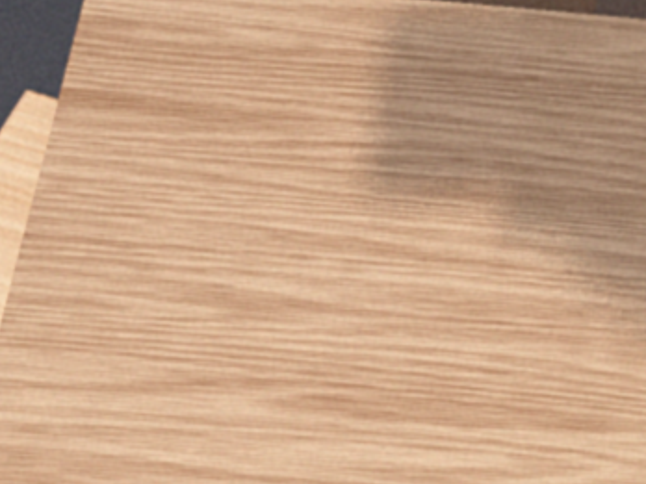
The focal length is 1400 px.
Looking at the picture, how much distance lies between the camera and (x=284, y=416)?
13.45 inches

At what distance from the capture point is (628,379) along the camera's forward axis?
1.134ft

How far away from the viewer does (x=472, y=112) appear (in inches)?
15.53

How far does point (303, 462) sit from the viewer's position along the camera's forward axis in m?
0.34

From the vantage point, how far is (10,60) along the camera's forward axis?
138.6 cm

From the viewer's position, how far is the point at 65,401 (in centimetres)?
34.5

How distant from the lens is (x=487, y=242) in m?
0.37

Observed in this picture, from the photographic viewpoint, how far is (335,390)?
1.133ft
